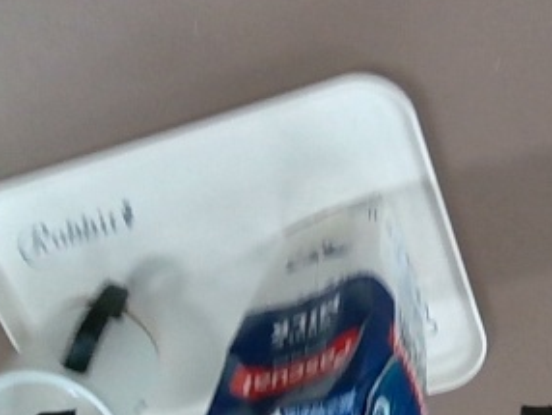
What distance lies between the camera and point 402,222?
459 millimetres

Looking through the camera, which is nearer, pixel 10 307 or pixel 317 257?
pixel 317 257

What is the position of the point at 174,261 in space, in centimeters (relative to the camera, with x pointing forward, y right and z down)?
(49.5, -6.4, 3.4)

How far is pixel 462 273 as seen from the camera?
1.529 feet

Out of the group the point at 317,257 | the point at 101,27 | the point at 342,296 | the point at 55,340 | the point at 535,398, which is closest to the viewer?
the point at 342,296

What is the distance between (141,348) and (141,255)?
61 mm

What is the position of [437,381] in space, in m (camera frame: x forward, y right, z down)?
(0.506, 0.109, 0.117)

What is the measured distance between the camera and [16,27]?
447 mm

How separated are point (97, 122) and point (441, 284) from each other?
9.30 inches

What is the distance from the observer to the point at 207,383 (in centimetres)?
53.2

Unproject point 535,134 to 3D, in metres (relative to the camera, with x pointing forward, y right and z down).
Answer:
(0.425, 0.152, -0.043)

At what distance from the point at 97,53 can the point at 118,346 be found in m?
0.18

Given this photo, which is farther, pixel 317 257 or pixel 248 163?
pixel 248 163

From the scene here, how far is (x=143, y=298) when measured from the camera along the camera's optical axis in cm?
51.0

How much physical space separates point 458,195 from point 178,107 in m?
0.18

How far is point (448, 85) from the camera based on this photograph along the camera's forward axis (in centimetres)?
42.1

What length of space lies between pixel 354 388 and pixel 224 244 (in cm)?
22.0

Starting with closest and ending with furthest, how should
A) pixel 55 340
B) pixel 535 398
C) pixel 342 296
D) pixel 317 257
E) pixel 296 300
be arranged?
pixel 342 296 < pixel 296 300 < pixel 317 257 < pixel 55 340 < pixel 535 398

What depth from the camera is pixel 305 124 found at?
44.1cm

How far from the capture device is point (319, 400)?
0.28 meters

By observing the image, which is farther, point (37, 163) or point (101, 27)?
point (37, 163)

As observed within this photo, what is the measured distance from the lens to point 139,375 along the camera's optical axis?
1.612ft

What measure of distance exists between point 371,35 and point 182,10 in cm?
10.9
